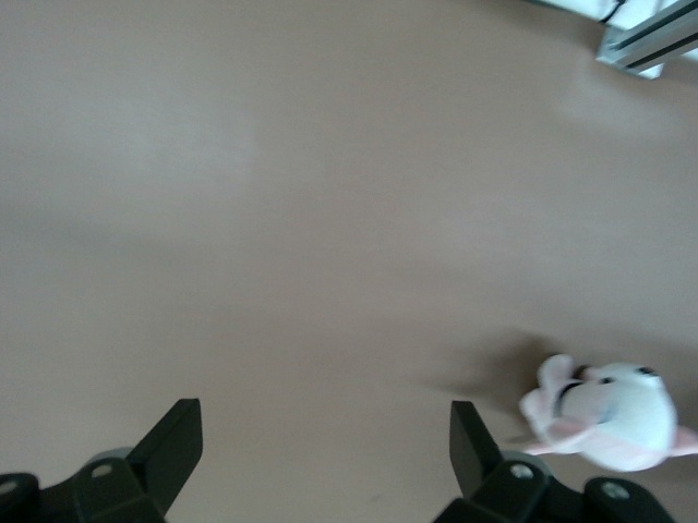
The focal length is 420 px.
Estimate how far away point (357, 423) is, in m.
0.574
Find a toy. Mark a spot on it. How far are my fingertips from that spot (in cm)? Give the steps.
Where the fingertips would meet: pixel (325, 425), depth ~ 16.4 cm
Toy: pixel (612, 416), depth ~ 41.7 cm
Ahead = object depth - fingertip depth = 41.7 - 16.4 = 25.3 cm
Right of the fingertips ~ 26.9 cm
Down from the fingertips ~ 8.8 cm
Straight-line distance = sqrt(ahead**2 + right**2 + down**2) = sqrt(25.3**2 + 26.9**2 + 8.8**2) = 38.0 cm
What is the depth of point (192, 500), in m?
0.580
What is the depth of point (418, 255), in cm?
54.4
